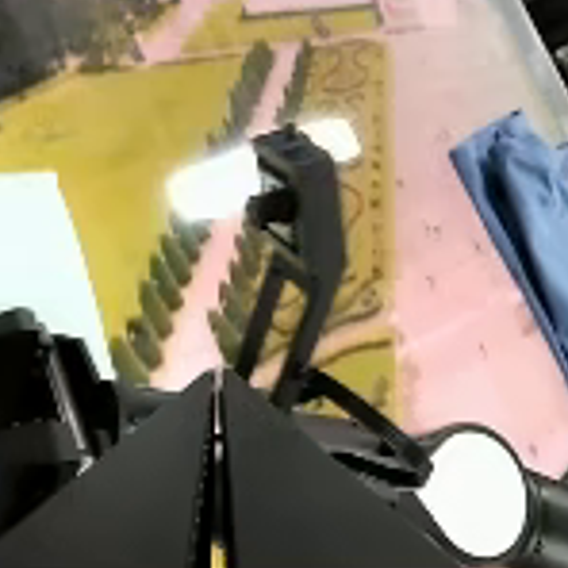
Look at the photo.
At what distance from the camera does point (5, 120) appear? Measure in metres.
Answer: ~0.583 metres
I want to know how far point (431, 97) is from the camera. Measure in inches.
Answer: ~38.6 inches
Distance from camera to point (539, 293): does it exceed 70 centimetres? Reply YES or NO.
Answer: YES
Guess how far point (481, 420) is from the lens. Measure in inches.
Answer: ~33.4 inches
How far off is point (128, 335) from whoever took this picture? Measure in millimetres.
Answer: ~600 millimetres
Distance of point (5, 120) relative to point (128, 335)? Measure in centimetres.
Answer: ~16.1 centimetres
